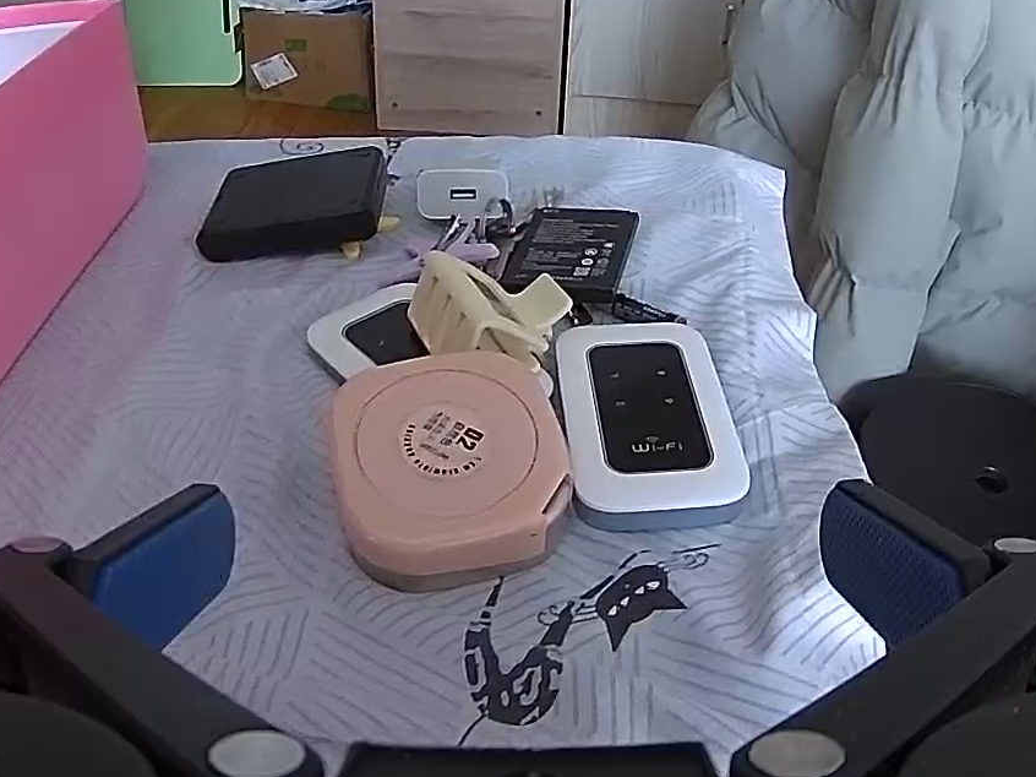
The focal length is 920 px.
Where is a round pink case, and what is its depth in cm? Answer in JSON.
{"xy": [448, 452], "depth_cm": 26.3}
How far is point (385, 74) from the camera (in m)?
2.10
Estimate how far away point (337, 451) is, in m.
0.26
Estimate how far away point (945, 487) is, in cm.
66.4
